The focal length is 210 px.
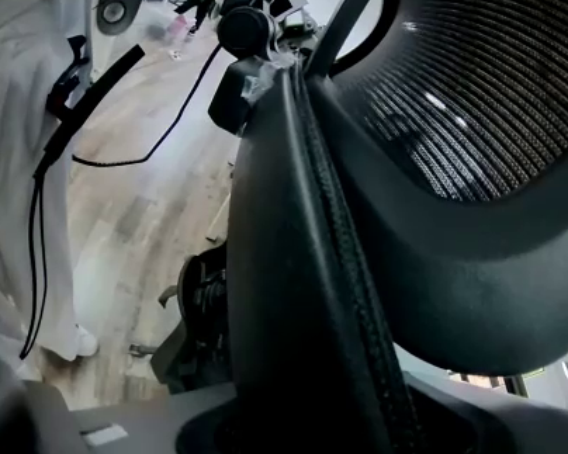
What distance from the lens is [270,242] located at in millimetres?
104

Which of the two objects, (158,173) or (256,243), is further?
(158,173)

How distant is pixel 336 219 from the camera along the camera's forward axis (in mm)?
92

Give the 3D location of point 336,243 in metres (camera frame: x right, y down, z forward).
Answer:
(0.022, 0.007, 0.086)

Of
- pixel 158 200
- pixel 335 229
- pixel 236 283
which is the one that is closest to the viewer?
pixel 335 229

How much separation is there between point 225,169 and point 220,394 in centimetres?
171.8

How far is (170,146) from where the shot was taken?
146.0 centimetres

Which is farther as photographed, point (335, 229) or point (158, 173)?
point (158, 173)

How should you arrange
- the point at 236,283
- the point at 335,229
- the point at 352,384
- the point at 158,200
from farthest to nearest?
the point at 158,200, the point at 236,283, the point at 335,229, the point at 352,384

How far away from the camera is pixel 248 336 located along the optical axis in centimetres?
9.8

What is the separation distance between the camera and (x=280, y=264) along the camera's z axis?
9.6 cm

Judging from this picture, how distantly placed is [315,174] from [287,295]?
2.30 inches

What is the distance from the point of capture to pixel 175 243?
1.097 m

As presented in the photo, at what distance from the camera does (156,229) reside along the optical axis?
1.077 metres

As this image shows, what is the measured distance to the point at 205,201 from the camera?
4.538ft

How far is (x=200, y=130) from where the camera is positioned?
1760 millimetres

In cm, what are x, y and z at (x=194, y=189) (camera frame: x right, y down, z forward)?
(-56.6, -24.6, 138.4)

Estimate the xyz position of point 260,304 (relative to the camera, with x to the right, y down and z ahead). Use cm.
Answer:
(-1.2, 3.6, 9.8)

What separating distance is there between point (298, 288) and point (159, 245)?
1.145m

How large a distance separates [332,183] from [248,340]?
0.286 ft

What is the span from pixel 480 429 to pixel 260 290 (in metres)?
0.112

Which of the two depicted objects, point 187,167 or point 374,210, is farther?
point 187,167

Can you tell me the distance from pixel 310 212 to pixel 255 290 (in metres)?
0.046
